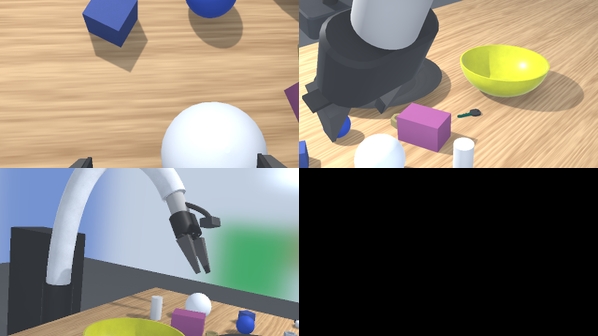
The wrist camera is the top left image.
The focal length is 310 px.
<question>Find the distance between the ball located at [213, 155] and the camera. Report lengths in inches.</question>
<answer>~6.4 in</answer>
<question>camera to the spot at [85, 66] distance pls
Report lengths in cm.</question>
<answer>~24.4 cm</answer>
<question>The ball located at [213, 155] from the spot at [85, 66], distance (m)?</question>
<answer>~0.128 m</answer>
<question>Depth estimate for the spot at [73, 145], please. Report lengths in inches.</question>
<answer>~8.9 in</answer>
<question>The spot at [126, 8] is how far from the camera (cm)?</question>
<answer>~22.6 cm</answer>
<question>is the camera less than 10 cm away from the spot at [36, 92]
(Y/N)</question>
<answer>N</answer>
